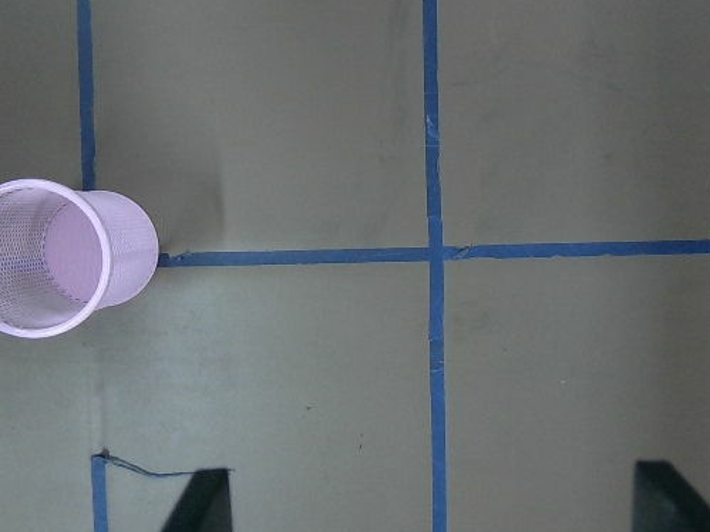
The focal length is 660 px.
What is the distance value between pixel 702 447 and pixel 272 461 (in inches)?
12.39

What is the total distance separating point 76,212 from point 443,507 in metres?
0.339

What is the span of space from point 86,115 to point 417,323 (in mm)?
279

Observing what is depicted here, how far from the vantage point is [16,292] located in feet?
1.400

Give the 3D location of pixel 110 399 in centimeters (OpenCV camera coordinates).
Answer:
(-17.7, 9.6, 49.0)

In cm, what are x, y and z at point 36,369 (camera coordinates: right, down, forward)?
(-23.0, 7.4, 48.9)

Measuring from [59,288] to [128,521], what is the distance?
17.8cm

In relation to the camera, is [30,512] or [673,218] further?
[30,512]

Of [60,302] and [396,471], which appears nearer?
[60,302]

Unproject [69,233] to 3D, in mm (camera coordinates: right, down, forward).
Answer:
(-203, -23, 478)

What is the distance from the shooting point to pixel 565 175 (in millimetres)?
467

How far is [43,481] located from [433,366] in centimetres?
29.7

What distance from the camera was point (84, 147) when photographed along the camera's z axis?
0.475 metres

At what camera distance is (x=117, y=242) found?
0.403 meters

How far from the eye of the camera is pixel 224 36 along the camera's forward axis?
0.465 metres

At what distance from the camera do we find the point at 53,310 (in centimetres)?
43.4

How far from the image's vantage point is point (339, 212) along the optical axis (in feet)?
1.555

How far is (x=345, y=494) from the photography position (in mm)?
491

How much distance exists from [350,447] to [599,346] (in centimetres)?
19.5

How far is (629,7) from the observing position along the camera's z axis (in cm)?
45.6
